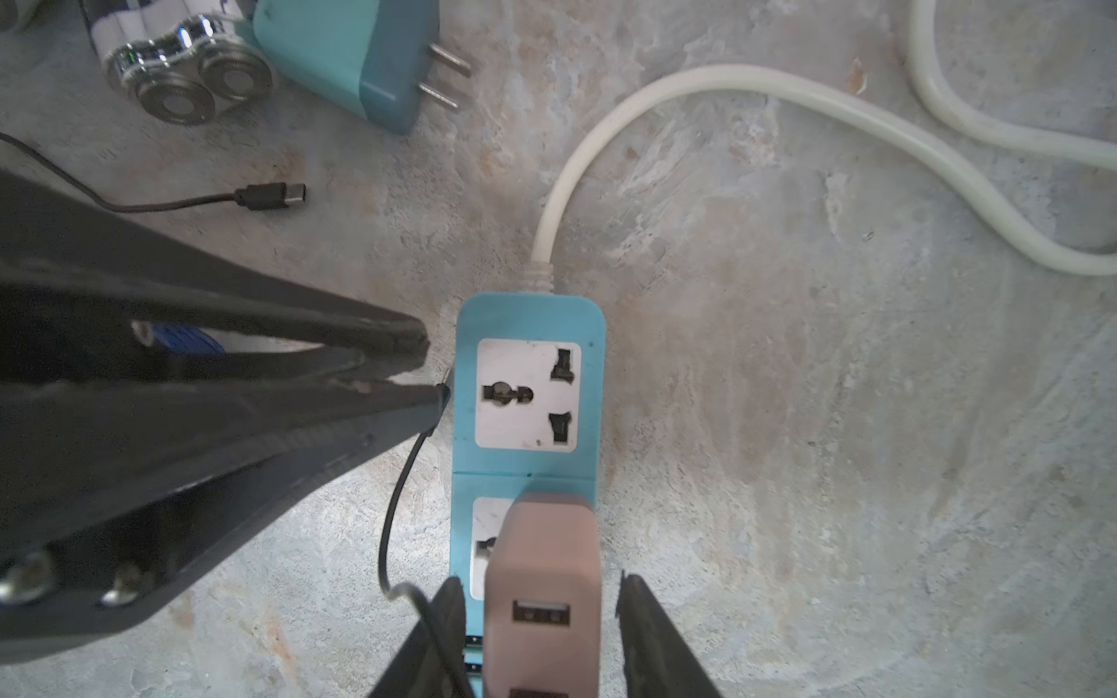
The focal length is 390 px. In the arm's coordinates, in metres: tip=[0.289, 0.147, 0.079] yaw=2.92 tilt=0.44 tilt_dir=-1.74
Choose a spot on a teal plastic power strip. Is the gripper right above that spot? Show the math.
Teal plastic power strip: pixel (528, 320)
Where the gripper would land: (543, 593)
Gap right in the image ~ -0.006 m
Gap up in the image ~ 0.064 m
Image right, in the arm's axes = (cos(yaw), sin(yaw)) = (cos(2.92), sin(2.92)) = (-0.976, 0.220)
Image up, in the arm's axes = (-sin(yaw), cos(yaw)) = (-0.220, -0.976)
Move = gap right * image right + gap up * image up = -0.006 * (-0.976, 0.220) + 0.064 * (-0.220, -0.976) = (-0.008, -0.064) m
Goal = tip + move = (0.289, 0.147) + (-0.008, -0.064) = (0.281, 0.083) m
Distance to move = sqrt((-0.008)**2 + (-0.064)**2) = 0.064 m
Lined up (within 0.02 m)? 0.064 >= 0.02, so no
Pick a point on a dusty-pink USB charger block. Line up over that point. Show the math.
Dusty-pink USB charger block: pixel (544, 556)
Where the gripper would land: (543, 593)
Gap right in the image ~ 0.000 m
Gap up in the image ~ 0.012 m
Image right, in the arm's axes = (cos(yaw), sin(yaw)) = (cos(2.92), sin(2.92)) = (-0.976, 0.220)
Image up, in the arm's axes = (-sin(yaw), cos(yaw)) = (-0.220, -0.976)
Move = gap right * image right + gap up * image up = 0.000 * (-0.976, 0.220) + 0.012 * (-0.220, -0.976) = (-0.003, -0.012) m
Goal = tip + move = (0.289, 0.147) + (-0.003, -0.012) = (0.286, 0.135) m
Distance to move = sqrt((-0.003)**2 + (-0.012)**2) = 0.012 m
Lined up to begin with (within 0.02 m)? 0.012 < 0.02, so yes
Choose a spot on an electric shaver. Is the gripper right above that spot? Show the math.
Electric shaver: pixel (175, 85)
Where the gripper would land: (543, 593)
Gap right in the image ~ -0.125 m
Gap up in the image ~ 0.137 m
Image right, in the arm's axes = (cos(yaw), sin(yaw)) = (cos(2.92), sin(2.92)) = (-0.976, 0.220)
Image up, in the arm's axes = (-sin(yaw), cos(yaw)) = (-0.220, -0.976)
Move = gap right * image right + gap up * image up = -0.125 * (-0.976, 0.220) + 0.137 * (-0.220, -0.976) = (0.092, -0.161) m
Goal = tip + move = (0.289, 0.147) + (0.092, -0.161) = (0.381, -0.014) m
Distance to move = sqrt(0.092**2 + (-0.161)**2) = 0.185 m
Lined up (within 0.02 m)? 0.185 >= 0.02, so no
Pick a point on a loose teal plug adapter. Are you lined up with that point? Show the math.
Loose teal plug adapter: pixel (356, 54)
Where the gripper would land: (543, 593)
Gap right in the image ~ -0.062 m
Gap up in the image ~ 0.142 m
Image right, in the arm's axes = (cos(yaw), sin(yaw)) = (cos(2.92), sin(2.92)) = (-0.976, 0.220)
Image up, in the arm's axes = (-sin(yaw), cos(yaw)) = (-0.220, -0.976)
Move = gap right * image right + gap up * image up = -0.062 * (-0.976, 0.220) + 0.142 * (-0.220, -0.976) = (0.029, -0.152) m
Goal = tip + move = (0.289, 0.147) + (0.029, -0.152) = (0.318, -0.005) m
Distance to move = sqrt(0.029**2 + (-0.152)**2) = 0.155 m
Lined up (within 0.02 m)? 0.155 >= 0.02, so no
